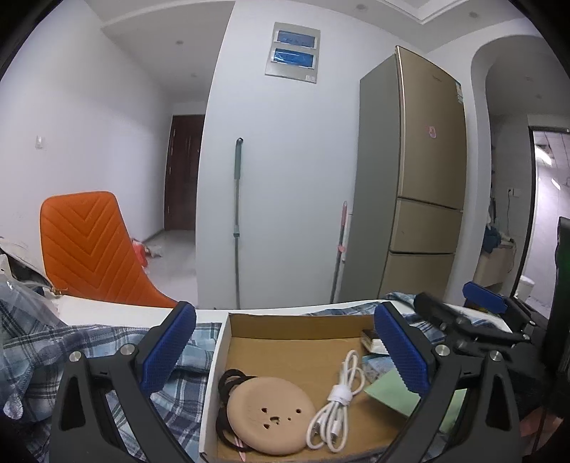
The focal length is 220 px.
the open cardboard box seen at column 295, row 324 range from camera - 26.5 centimetres
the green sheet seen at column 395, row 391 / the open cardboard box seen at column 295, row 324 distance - 15.2 centimetres
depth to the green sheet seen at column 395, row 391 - 14.5 centimetres
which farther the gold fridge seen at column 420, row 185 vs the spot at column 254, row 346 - the gold fridge seen at column 420, row 185
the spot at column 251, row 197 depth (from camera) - 123.6 centimetres
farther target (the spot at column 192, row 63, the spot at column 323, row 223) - the spot at column 192, row 63
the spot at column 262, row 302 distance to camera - 140.7 centimetres
